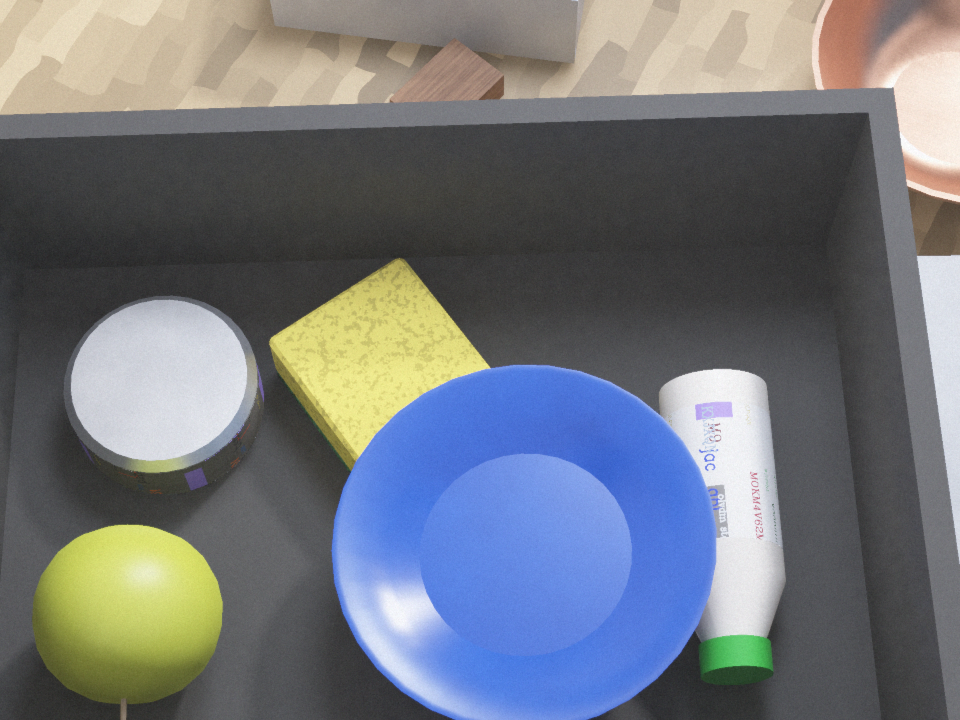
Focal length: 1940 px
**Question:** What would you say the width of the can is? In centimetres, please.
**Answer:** About 8.4 centimeters.

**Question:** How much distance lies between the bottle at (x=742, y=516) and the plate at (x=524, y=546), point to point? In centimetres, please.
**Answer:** About 9.1 centimeters.

